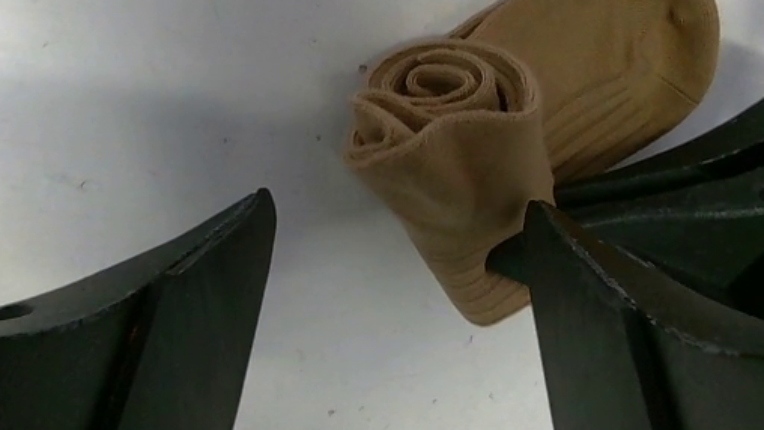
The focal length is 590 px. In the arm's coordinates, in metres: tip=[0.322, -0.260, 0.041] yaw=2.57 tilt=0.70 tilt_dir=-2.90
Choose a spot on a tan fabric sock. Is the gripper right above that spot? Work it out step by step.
Tan fabric sock: at (445, 143)
Spot straight below the gripper: (398, 210)
Error right in the picture ≈ 0.008 m
Error up in the picture ≈ 0.019 m
Picture right, in the arm's axes = (cos(yaw), sin(yaw)) = (cos(2.57), sin(2.57)) = (-0.841, 0.541)
Picture up, in the arm's axes = (-sin(yaw), cos(yaw)) = (-0.541, -0.841)
Move = error right * picture right + error up * picture up = 0.008 * (-0.841, 0.541) + 0.019 * (-0.541, -0.841) = (-0.017, -0.012) m
New position = tip + move = (0.322, -0.260) + (-0.017, -0.012) = (0.305, -0.272) m
Length of the move = sqrt((-0.017)^2 + (-0.012)^2) = 0.021 m
Lined up (within 0.02 m)? 0.021 >= 0.02, so no
